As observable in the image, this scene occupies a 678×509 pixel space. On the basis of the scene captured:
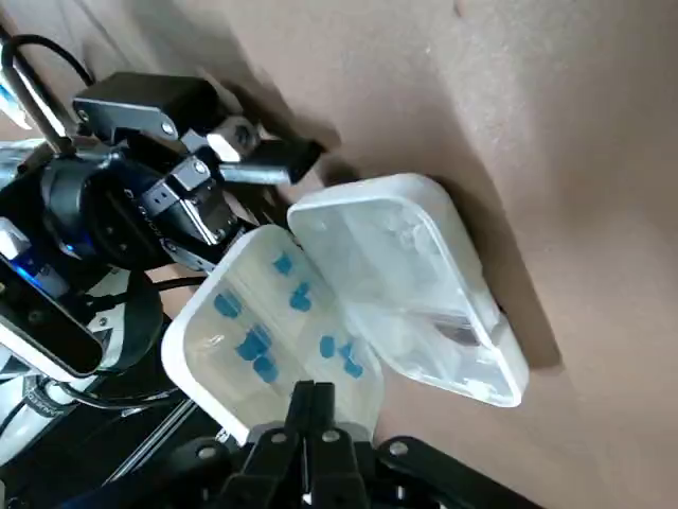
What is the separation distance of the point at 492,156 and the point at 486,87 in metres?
0.02

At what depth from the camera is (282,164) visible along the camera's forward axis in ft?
0.49

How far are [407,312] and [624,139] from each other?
0.10 m

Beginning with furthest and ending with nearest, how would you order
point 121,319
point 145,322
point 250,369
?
point 145,322
point 121,319
point 250,369

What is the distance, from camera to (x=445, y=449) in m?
0.33

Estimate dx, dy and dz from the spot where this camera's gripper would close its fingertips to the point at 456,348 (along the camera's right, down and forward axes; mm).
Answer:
(56, -17, 12)

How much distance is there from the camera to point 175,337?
0.14 meters

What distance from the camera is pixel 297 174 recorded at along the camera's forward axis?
152mm

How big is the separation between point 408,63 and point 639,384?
0.13 metres

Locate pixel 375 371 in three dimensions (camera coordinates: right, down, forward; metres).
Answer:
(0.018, 0.058, 0.205)

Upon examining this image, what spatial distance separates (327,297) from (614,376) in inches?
4.54

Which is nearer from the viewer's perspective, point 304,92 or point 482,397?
point 304,92

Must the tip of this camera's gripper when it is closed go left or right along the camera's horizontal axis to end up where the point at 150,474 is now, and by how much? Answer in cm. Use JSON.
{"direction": "left", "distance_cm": 3.5}

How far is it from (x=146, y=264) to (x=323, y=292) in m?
0.11

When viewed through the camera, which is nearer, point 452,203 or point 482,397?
point 452,203

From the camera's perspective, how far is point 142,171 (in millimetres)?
190

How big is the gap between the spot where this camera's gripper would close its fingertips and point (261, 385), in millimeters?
22

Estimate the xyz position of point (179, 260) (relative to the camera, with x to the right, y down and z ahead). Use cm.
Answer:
(-9.2, 0.2, 23.3)

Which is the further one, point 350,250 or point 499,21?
point 350,250

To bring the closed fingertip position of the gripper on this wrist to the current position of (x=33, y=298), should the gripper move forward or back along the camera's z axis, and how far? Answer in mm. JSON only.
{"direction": "forward", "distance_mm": 43}

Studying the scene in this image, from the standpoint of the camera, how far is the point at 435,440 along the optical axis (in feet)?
1.07

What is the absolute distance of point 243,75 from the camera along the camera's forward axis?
6.25 inches

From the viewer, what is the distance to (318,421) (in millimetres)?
119

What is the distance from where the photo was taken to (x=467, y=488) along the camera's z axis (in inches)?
3.41

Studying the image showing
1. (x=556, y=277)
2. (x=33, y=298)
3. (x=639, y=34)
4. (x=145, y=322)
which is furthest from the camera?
(x=145, y=322)

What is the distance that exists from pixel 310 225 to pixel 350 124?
43mm

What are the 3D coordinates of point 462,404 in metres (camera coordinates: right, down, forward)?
(0.072, 0.087, 0.241)
